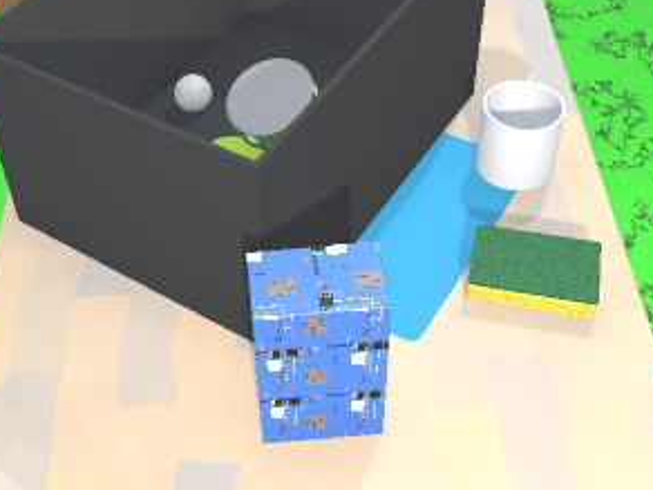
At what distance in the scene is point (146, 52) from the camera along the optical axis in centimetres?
106.9

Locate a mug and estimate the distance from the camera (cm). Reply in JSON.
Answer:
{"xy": [513, 148], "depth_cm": 98.7}

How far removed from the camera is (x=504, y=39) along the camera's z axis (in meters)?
1.188

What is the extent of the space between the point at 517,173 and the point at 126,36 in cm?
41.1

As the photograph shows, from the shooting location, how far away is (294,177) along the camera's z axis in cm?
79.5

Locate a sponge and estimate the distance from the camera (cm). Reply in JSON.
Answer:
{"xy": [535, 271], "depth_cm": 92.3}

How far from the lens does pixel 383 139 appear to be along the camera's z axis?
0.936m

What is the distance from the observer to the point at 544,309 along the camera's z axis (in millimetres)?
923

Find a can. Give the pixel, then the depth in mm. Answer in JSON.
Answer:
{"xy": [269, 99], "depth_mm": 935}

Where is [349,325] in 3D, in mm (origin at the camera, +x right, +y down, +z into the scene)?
(15, 56, 732)

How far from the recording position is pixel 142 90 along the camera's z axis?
1.090 m

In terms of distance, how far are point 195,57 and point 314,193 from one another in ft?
1.268

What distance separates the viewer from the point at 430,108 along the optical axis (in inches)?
40.05

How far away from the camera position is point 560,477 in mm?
821

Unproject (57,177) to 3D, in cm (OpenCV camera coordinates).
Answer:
(-24.2, -6.0, 89.9)

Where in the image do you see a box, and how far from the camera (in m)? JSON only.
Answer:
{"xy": [320, 341], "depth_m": 0.742}
